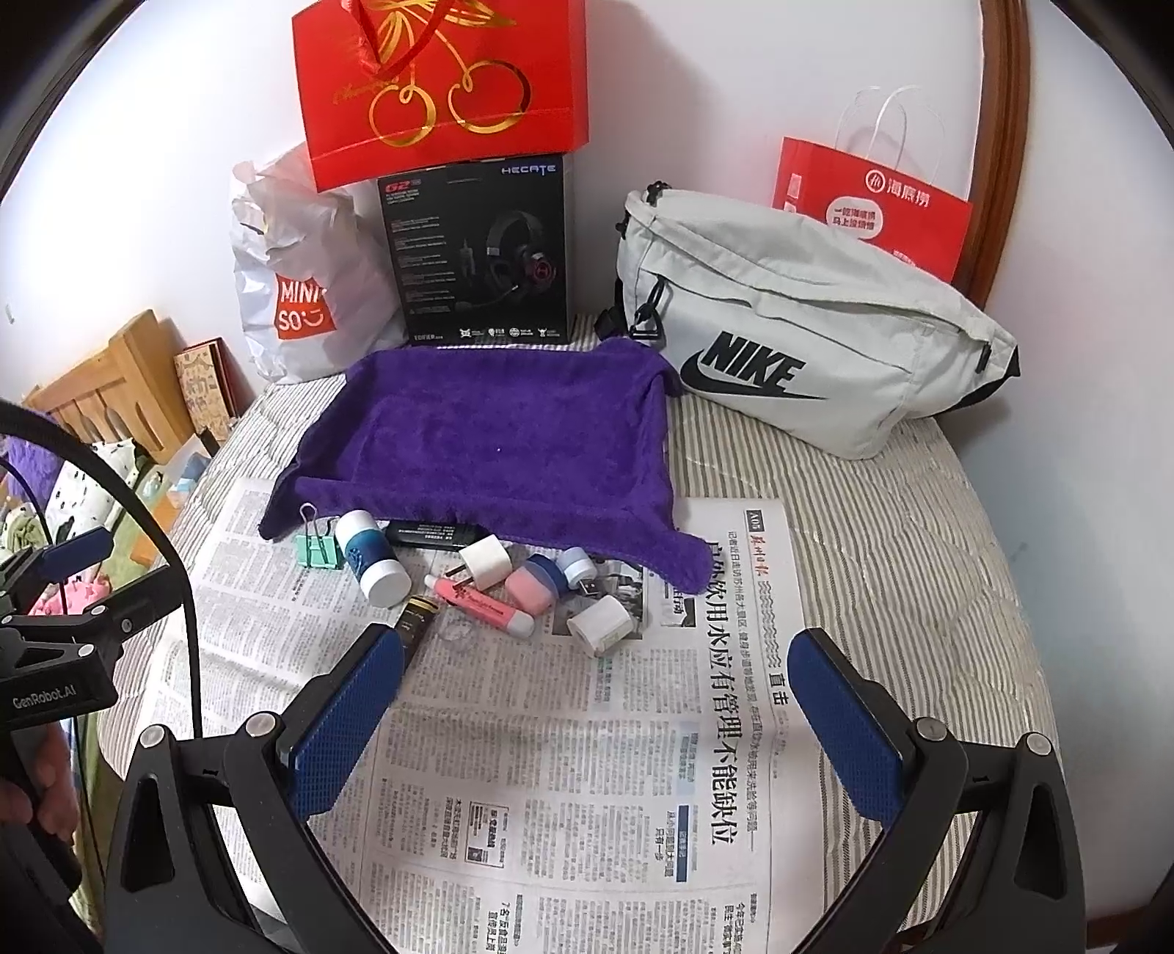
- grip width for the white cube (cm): 3.5
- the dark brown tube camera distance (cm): 28.0
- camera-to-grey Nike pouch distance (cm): 34.4
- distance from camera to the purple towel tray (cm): 40.4
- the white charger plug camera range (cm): 29.8
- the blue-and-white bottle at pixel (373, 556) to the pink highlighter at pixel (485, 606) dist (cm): 8.9
